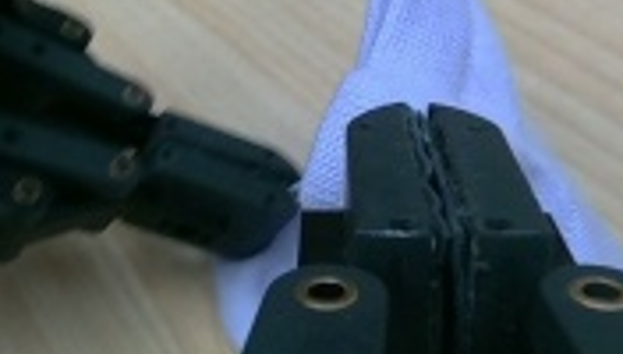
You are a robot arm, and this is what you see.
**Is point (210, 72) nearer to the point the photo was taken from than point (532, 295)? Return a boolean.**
False

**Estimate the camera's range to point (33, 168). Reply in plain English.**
Around 16.3 centimetres.

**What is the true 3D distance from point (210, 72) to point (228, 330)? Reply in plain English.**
Just about 9.4 centimetres.

